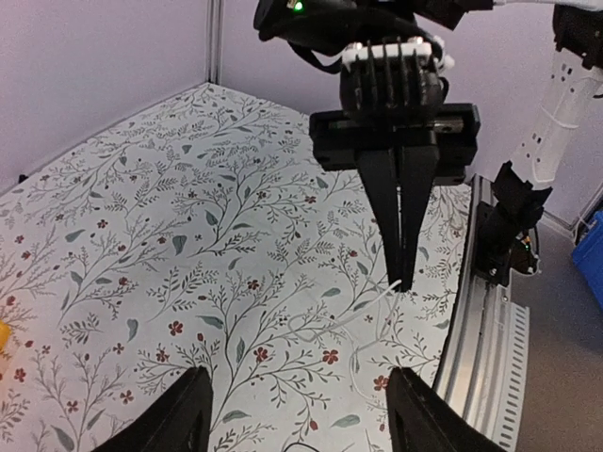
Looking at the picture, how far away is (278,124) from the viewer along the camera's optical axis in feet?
2.149

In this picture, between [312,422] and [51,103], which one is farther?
[51,103]

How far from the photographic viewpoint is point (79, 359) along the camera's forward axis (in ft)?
0.867

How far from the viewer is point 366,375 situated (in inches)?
12.21

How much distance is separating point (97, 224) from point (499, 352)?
57.5 cm

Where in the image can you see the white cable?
[347, 321]

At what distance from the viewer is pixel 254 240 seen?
0.422 meters

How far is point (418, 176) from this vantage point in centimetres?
16.1

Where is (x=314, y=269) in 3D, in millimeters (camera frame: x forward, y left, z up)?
(402, -20, -61)

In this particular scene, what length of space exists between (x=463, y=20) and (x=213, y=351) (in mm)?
686

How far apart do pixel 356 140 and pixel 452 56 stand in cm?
54.0

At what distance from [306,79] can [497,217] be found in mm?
518

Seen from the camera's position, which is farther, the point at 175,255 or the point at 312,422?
the point at 175,255

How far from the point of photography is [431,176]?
0.160 metres

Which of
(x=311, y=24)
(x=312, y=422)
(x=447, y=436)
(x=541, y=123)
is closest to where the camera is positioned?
(x=447, y=436)

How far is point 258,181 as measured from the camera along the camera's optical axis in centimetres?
50.9

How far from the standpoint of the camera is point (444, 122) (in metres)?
0.157

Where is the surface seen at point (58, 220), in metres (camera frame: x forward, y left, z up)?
(0.385, 0.354, 0.001)
